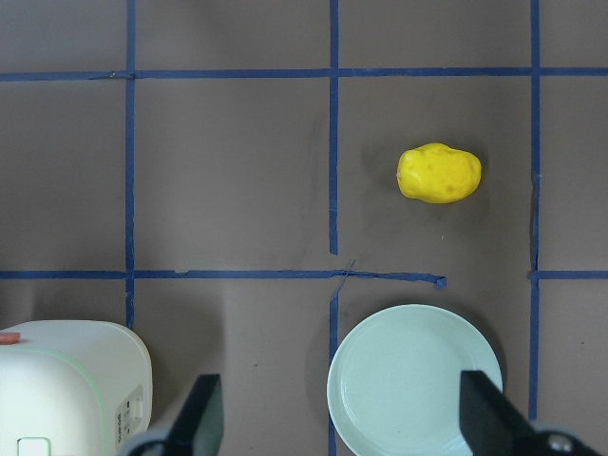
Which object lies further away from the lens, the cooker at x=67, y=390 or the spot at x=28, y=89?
The spot at x=28, y=89
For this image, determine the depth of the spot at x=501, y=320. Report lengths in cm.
52.2 centimeters
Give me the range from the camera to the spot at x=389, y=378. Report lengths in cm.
51.8 centimeters
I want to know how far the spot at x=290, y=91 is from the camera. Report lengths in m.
0.522 meters
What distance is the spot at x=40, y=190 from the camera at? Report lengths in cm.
53.1 centimeters
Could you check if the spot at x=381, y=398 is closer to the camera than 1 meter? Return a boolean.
True
